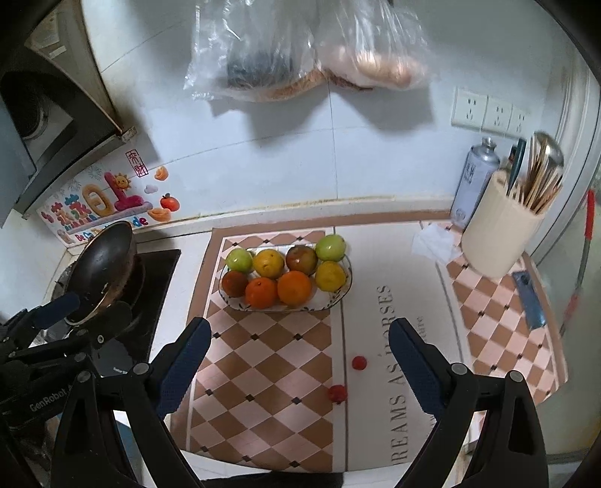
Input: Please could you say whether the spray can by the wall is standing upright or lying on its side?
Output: Standing upright
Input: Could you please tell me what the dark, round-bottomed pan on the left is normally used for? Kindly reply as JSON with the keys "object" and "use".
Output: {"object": "pan", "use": "cooking or frying food"}
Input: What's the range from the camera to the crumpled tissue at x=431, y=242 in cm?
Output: approximately 48.4 cm
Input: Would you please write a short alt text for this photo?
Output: Robot arms facing a kitchen counter
